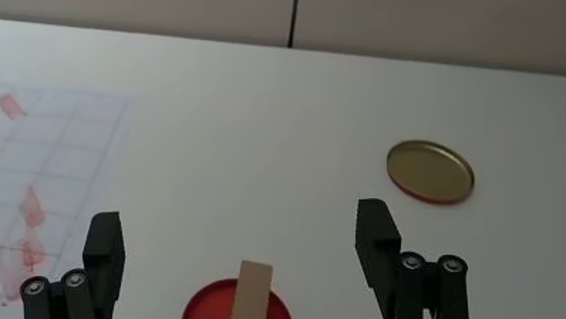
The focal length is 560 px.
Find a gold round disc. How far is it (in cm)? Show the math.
Location: (430, 171)
Edge pixels: (387, 158), (472, 186)
Apparent size = √((472 - 387)² + (186 - 158)²) = 89 px
Real size ≈ 6.6 cm
Distance from the camera = focal length · real size / apparent size = 560 · 6.6 / 89 = 41.5 cm
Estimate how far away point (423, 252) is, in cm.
38.0
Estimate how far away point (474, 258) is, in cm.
37.9
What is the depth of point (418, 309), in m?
0.14
